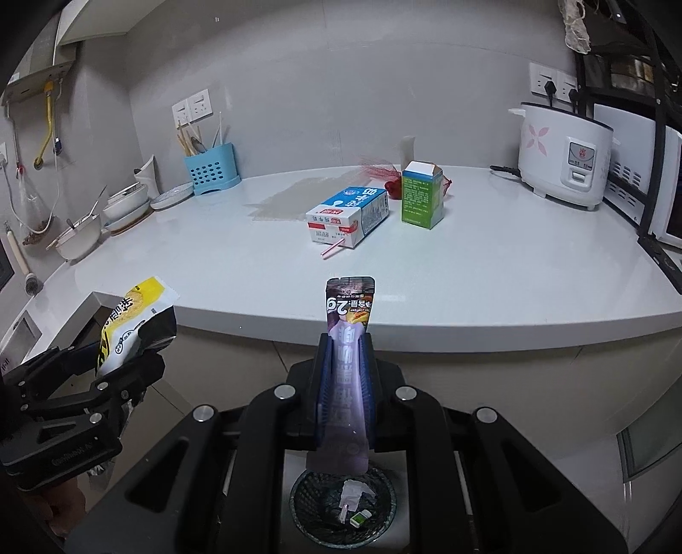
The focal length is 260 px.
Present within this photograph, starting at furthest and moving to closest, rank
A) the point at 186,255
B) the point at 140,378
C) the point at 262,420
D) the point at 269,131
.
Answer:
the point at 269,131, the point at 186,255, the point at 140,378, the point at 262,420

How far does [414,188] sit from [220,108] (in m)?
0.665

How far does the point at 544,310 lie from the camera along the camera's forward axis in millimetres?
199

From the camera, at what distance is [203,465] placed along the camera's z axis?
44 millimetres

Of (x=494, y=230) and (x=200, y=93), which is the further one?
(x=200, y=93)

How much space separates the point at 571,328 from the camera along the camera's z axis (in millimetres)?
183

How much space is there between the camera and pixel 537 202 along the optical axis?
40.1 cm

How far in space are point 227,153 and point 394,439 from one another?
0.793 metres

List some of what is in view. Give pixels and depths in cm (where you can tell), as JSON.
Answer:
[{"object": "mesh trash bin", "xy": [343, 506]}, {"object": "purple sachet", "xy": [350, 307], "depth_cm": 13.7}]

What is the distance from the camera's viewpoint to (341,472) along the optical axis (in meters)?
0.077

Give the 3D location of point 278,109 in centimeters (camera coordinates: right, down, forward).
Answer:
(-18.8, -45.6, 58.7)

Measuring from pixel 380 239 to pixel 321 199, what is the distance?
188 millimetres

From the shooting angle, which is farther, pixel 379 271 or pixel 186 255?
pixel 186 255

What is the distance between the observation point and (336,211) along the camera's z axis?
31.1cm

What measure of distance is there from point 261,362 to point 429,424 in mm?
320

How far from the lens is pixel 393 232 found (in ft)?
1.122

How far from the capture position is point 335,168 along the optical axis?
66.4 centimetres

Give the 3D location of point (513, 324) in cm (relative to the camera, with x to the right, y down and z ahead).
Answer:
(14.5, 4.0, 19.5)
